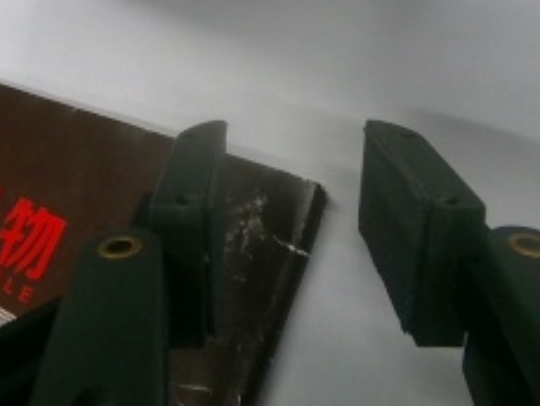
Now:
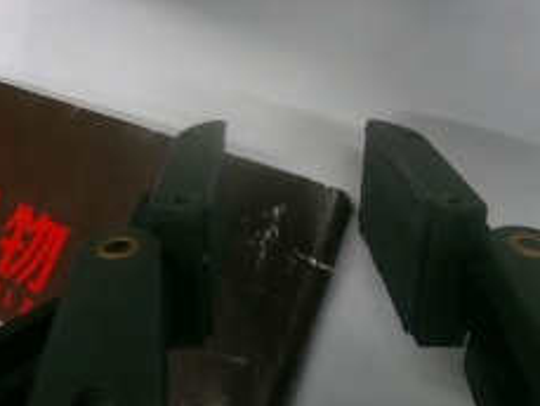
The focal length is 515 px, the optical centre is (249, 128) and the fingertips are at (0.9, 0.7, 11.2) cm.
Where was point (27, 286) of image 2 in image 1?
[26, 274]
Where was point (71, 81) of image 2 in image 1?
[70, 84]
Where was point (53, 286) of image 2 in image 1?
[52, 280]
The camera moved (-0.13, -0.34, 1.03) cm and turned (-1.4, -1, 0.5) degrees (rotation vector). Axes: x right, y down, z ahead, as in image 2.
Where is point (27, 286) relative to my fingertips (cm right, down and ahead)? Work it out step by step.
Same point in image 1: (26, 274)
Lens distortion: small
Without the rotation = (26, 274) rotated by (1.4, 1, -0.5) degrees = (39, 261)
Disparity in y = 261 - 286 = -25 px
Pixels from centre = 261 - 128 = 133 px
Depth = (focal length · move down - pixels from centre · move ahead) / disparity = (515 · (-0.34) - 133 · 1.03) / (-25) = (-175.1 - 136.99) / (-25) = -312.09 / (-25) = 12.5 cm
Right of the camera = (x - centre x) · depth / focal length = (27 - 249) · 12.5 / 515 = -5.4 cm
Down from the camera = (y - centre y) · depth / focal length = (286 - 128) · 12.5 / 515 = 3.8 cm
Offset = (right, down, depth) - fingertips = (-5.4, 3.8, 12.5) - (0.9, 0.7, 11.2) = (-6.3, 3.1, 1.3) cm
If I closed now, would that point be between the fingertips? no
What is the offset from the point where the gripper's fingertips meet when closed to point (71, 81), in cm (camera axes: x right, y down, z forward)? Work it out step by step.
Same point in image 1: (70, 84)
Lens distortion: small
Without the rotation = (70, 84) rotated by (1.4, 1, -0.5) degrees = (79, 73)
Disparity in x = 79 - 71 = 8 px, too small to triangulate
Depth by eye ≈ 14.8 cm
Right of the camera = (x - centre x) · depth / focal length = (71 - 249) · 14.8 / 515 = -5.1 cm
Down from the camera = (y - centre y) · depth / focal length = (81 - 128) · 14.8 / 515 = -1.4 cm
Offset = (right, down, depth) - fingertips = (-5.1, -1.4, 14.8) - (0.9, 0.7, 11.2) = (-6.0, -2.1, 3.6) cm
If I closed now, would that point be between the fingertips? no
